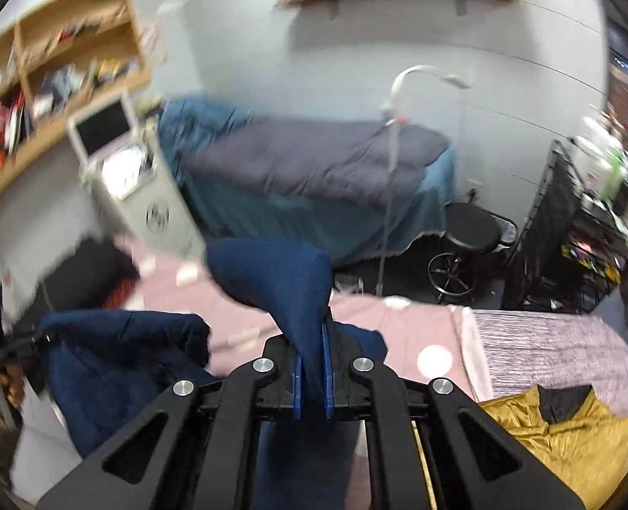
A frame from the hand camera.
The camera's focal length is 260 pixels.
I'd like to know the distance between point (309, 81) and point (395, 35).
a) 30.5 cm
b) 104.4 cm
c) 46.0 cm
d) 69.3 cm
d
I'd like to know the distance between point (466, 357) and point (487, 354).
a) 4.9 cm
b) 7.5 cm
a
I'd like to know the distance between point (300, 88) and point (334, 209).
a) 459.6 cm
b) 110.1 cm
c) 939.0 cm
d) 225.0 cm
b
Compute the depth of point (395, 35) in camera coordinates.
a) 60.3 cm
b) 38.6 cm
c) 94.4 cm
c
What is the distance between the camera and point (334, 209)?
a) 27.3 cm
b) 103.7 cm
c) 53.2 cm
b
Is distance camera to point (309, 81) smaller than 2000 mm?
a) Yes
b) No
a
